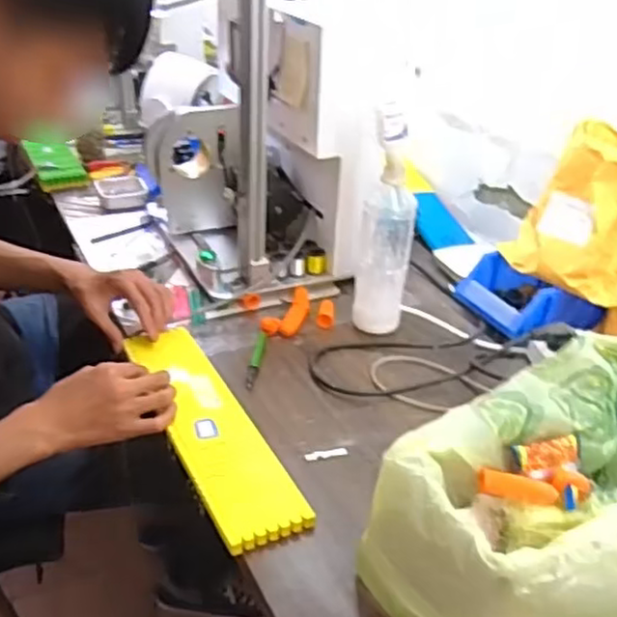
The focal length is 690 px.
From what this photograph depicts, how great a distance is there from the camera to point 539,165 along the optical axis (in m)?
1.008

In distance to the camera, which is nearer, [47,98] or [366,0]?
[47,98]

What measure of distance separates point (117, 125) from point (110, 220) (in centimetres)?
49.3

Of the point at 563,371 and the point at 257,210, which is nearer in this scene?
the point at 563,371

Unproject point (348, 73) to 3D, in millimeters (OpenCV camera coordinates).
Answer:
(67, -403, 1226)

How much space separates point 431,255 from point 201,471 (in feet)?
1.888

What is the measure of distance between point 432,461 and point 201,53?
124.1 cm

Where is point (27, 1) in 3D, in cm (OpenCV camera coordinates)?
(-22.5, -24.4, 56.2)

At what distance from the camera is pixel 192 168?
3.305 feet

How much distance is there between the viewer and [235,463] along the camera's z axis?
25.16 inches

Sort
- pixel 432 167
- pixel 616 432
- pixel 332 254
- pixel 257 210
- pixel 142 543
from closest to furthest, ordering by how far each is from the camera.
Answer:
pixel 616 432 < pixel 257 210 < pixel 332 254 < pixel 432 167 < pixel 142 543

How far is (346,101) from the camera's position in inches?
49.01

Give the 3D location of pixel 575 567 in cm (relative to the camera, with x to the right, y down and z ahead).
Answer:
(17.5, 17.0, 44.2)

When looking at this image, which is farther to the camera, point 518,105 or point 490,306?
point 518,105

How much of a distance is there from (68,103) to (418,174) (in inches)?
26.96

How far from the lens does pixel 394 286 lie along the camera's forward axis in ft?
2.810

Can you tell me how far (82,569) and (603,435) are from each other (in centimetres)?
109.6

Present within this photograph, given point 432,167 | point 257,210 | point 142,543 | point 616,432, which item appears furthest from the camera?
point 142,543

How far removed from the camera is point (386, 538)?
50.6 cm

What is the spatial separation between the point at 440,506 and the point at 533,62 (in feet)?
2.420

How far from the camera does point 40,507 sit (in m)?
0.829

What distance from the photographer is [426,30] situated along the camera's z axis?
1148mm

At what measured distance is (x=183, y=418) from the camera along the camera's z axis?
70.0 cm
